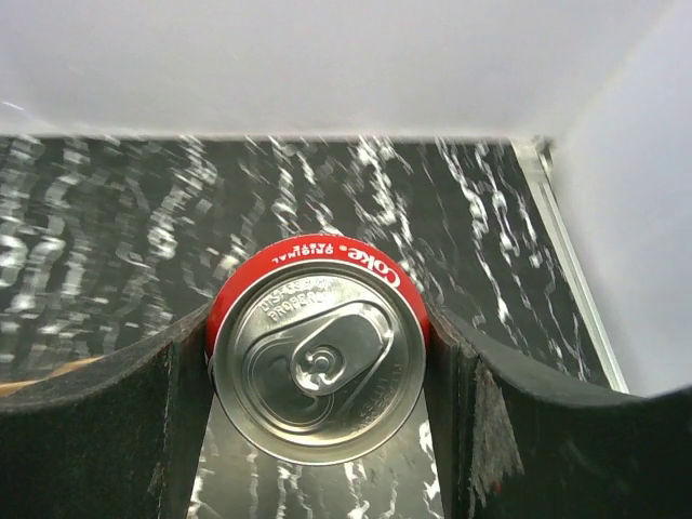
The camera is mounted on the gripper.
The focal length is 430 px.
The camera depth at the point at column 661, row 329 is 0.513m.
In camera coordinates, the point at column 594, row 109 has a depth of 0.640m.
The camera sees the point at column 534, row 53 at a depth of 0.579m.
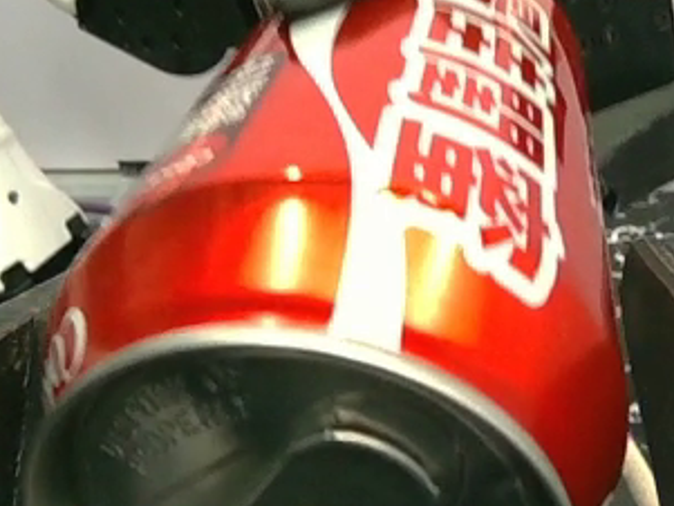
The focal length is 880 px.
The camera depth at the point at column 229, row 446 is 0.092m.
In camera coordinates, the point at column 285, row 442 has a depth of 0.090m.
The camera sees the point at column 79, row 442 at a depth of 0.094m.
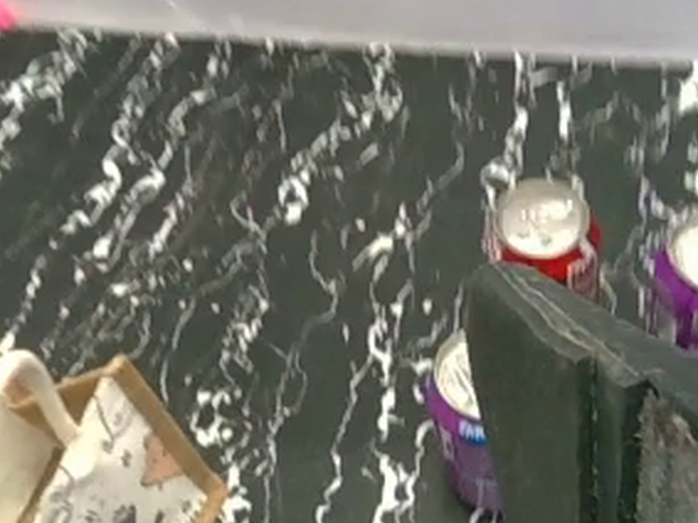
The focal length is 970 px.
The camera depth at the point at column 341, row 13 is 0.859m.
In camera coordinates, the point at column 104, row 292 has a depth of 0.745m.
The camera sees the point at column 531, row 131 at a depth of 0.767m.
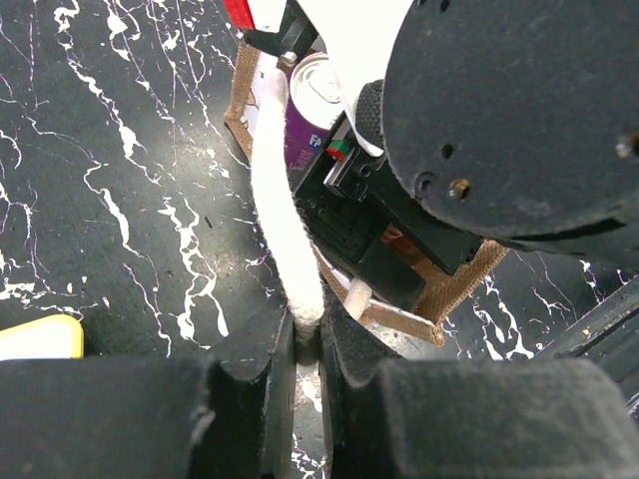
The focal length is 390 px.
The camera depth at the point at column 35, row 138 is 0.311m.
In camera coordinates, the point at column 586, row 301 has a depth of 0.381m.
The camera sees the point at column 90, row 70 at a depth of 0.329m.
